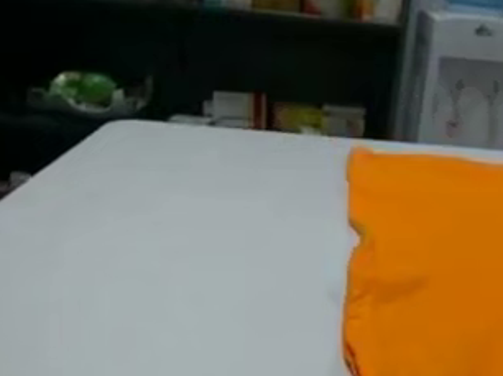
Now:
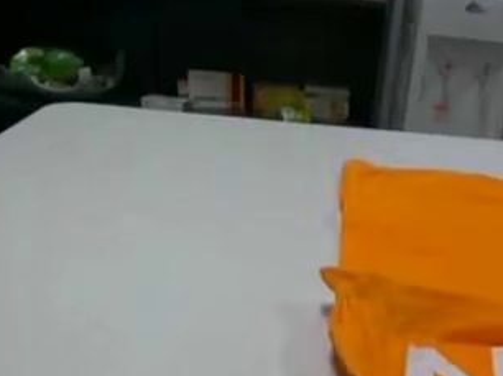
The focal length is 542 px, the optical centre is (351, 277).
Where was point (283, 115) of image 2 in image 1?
[302, 131]
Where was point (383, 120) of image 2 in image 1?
[398, 136]
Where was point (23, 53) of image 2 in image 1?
[62, 77]
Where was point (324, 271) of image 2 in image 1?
[355, 250]
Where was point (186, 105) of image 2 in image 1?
[211, 124]
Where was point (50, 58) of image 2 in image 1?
[86, 81]
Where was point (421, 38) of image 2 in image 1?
[433, 60]
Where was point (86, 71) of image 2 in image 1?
[119, 93]
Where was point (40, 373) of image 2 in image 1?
[142, 319]
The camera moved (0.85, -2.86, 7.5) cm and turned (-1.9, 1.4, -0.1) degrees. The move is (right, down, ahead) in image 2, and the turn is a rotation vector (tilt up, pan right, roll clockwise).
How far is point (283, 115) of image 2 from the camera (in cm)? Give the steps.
Match in image 1: (302, 131)
Lens distortion: small
Without the rotation = (302, 131) rotated by (1.9, -1.4, 0.1) degrees = (288, 111)
Parallax in x = 288 − 283 = 5 px, too small to triangulate
Depth ≈ 165.3 cm
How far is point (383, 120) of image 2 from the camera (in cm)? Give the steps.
Match in image 1: (398, 136)
Lens distortion: small
Without the rotation = (398, 136) rotated by (1.9, -1.4, 0.1) degrees = (385, 117)
Parallax in y = 117 − 120 = -3 px, too small to triangulate
Depth ≈ 170.9 cm
